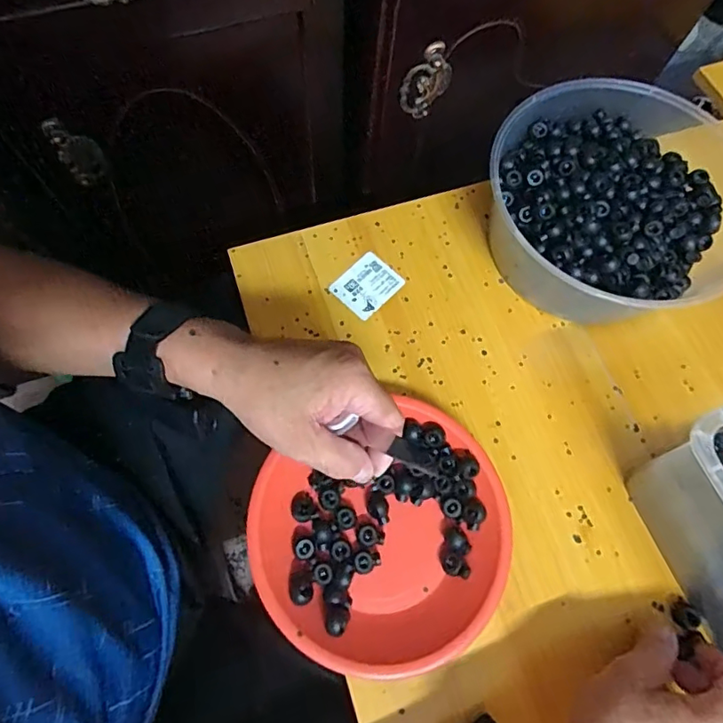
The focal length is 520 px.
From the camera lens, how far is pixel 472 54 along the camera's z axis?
0.539m

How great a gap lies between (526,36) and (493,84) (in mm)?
72

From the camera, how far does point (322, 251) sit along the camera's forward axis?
512mm

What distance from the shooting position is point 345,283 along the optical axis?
0.503 meters

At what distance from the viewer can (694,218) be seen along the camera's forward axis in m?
0.462

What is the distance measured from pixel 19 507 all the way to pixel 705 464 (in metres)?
0.401

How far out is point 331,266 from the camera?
0.506 meters

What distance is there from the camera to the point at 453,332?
0.491 m

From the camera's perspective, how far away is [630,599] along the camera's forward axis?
429 mm

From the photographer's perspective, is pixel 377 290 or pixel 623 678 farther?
pixel 377 290

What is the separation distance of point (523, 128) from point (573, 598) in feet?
1.314

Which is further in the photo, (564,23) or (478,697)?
(564,23)

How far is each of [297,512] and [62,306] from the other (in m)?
0.231

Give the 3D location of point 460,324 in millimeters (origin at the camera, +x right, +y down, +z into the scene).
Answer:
(93, -36, 493)

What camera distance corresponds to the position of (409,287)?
1.654ft

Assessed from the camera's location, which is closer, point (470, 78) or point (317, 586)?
point (317, 586)

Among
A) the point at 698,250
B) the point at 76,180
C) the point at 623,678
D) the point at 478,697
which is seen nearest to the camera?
the point at 623,678

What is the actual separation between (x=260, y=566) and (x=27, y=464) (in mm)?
174

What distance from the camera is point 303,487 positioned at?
439mm

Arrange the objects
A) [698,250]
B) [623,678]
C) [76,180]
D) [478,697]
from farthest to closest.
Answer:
[76,180]
[698,250]
[478,697]
[623,678]

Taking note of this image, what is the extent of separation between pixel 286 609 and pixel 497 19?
0.538 metres

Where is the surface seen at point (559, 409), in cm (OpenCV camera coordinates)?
(17.4, 4.1, 47.3)

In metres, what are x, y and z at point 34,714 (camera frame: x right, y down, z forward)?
(-0.171, 0.183, 0.285)
